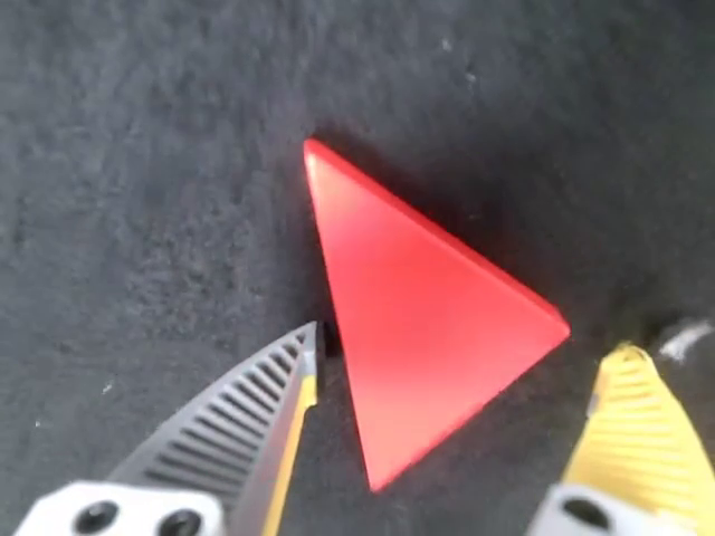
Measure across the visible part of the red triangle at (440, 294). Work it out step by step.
True size ≈ 3.6 cm
Endpoints: (337, 315), (515, 279)
Size in the image = √((515 - 337)² + (315 - 279)²) = 182 px
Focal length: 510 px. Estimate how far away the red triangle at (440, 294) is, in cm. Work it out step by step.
Depth = focal length × true size / size in the image = 510 × 3.6 / 182 = 10.1 cm
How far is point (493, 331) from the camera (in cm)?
10.6
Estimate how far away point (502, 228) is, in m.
0.095
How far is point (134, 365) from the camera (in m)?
0.110
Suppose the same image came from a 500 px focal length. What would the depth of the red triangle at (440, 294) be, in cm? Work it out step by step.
Depth = focal length × true size / size in the image = 500 × 3.6 / 182 = 9.9 cm
